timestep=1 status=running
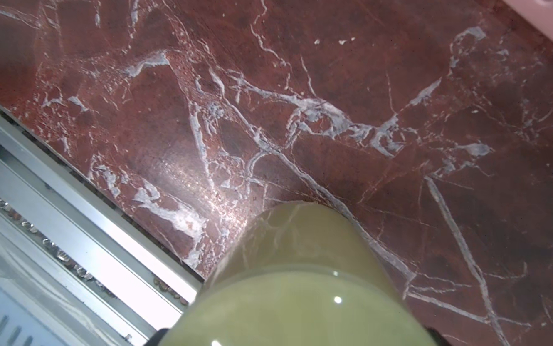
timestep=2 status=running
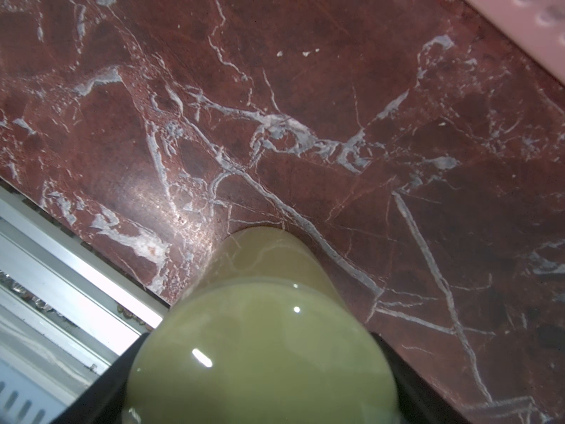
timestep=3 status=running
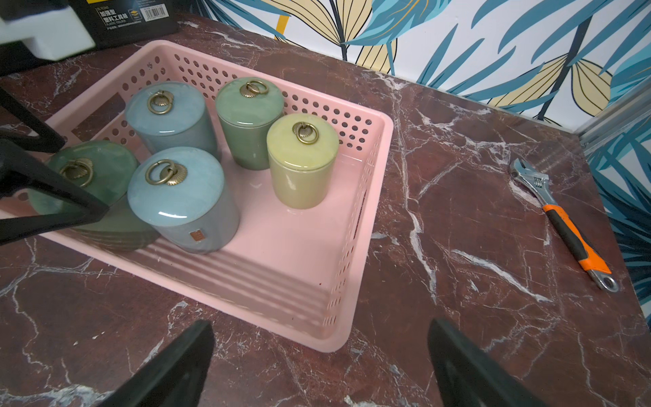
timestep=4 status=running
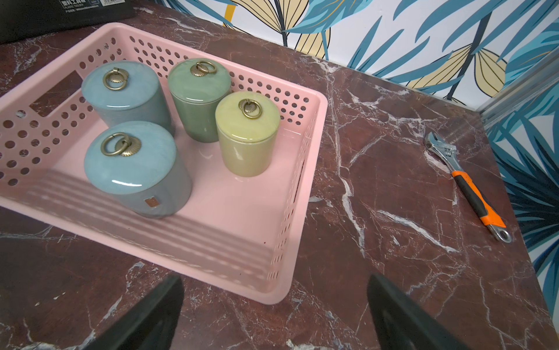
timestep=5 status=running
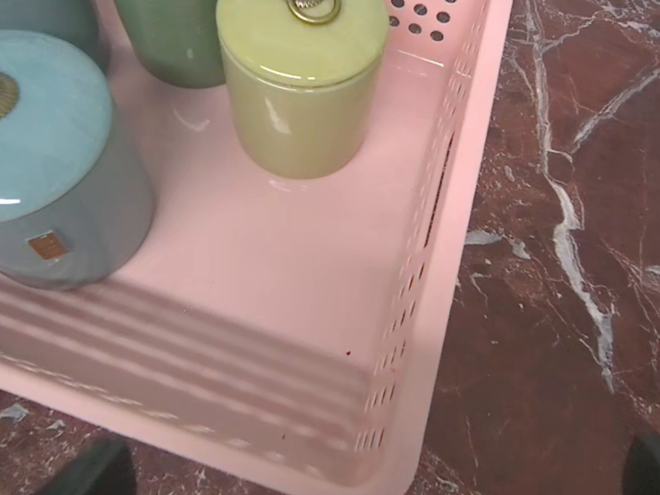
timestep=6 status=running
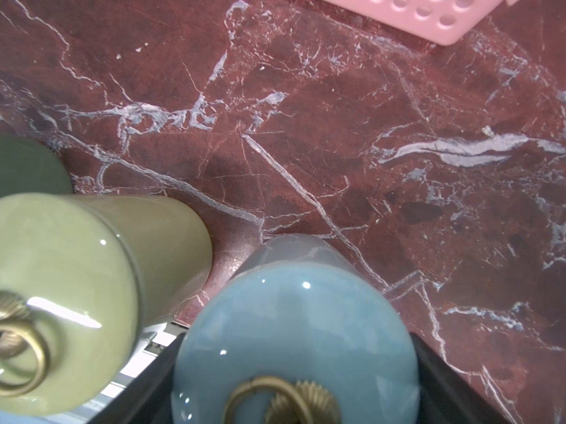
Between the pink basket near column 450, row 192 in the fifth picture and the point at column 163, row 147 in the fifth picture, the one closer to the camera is the pink basket near column 450, row 192 in the fifth picture.
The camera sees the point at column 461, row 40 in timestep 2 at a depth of 6 inches.
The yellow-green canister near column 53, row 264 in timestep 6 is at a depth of 4 inches.
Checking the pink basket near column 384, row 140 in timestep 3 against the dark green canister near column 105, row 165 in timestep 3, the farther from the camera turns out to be the pink basket.
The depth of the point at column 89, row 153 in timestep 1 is 8 inches.
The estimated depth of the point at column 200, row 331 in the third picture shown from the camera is 3 inches.
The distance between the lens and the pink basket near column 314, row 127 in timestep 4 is 10 inches.
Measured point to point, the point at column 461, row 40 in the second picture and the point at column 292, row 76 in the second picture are 4 inches apart.
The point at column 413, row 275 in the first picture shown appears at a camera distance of 7 inches.
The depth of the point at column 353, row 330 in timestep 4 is 9 inches.
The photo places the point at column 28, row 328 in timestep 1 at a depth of 8 inches.
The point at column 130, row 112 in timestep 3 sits 9 inches from the camera.
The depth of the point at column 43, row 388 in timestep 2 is 6 inches.
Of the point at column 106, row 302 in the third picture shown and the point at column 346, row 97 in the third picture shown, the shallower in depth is the point at column 106, row 302 in the third picture shown.
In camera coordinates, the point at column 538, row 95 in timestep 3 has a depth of 18 inches.
